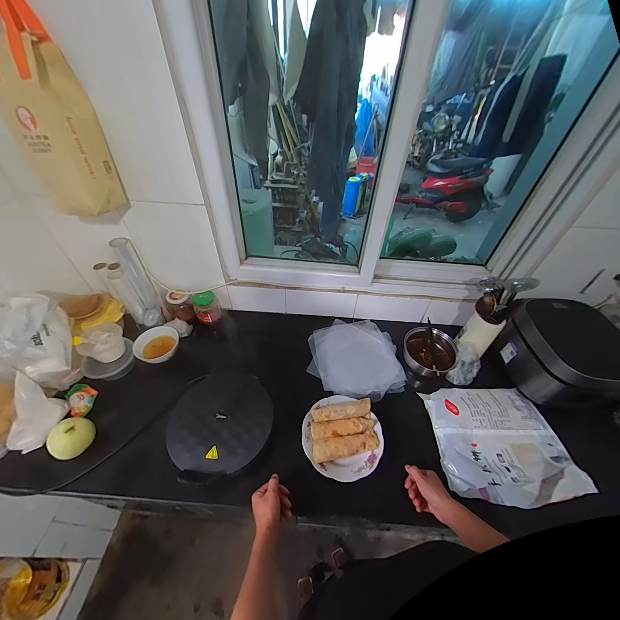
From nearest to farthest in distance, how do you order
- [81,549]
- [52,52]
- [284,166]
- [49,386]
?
[52,52] → [49,386] → [81,549] → [284,166]

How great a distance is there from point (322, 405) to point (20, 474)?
86.8cm

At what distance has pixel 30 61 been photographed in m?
0.474

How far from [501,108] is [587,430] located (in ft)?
6.921

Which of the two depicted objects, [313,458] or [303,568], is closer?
[313,458]

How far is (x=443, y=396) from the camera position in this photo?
2.509 feet

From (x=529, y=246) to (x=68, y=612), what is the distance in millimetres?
2246

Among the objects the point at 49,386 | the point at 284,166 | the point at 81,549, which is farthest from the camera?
the point at 284,166

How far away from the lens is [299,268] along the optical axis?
885mm

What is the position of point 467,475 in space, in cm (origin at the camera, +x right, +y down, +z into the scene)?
(36.3, 38.1, 61.3)

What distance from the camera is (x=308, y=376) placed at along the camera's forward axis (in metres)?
0.862

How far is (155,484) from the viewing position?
111.7cm

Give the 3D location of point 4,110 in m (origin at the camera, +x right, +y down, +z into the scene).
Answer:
(-0.580, -0.379, 0.506)

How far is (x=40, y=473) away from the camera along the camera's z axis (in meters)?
0.783

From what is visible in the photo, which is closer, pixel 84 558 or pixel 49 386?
pixel 49 386

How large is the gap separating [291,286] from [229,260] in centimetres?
22.2

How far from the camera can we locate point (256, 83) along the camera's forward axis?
1.206 m

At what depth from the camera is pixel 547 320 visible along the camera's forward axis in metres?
0.755

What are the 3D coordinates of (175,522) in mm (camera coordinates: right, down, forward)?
(-613, 972, 1216)

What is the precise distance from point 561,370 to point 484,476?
1.049ft

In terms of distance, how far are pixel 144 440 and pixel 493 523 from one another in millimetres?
1245

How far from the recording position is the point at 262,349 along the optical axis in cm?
109.7
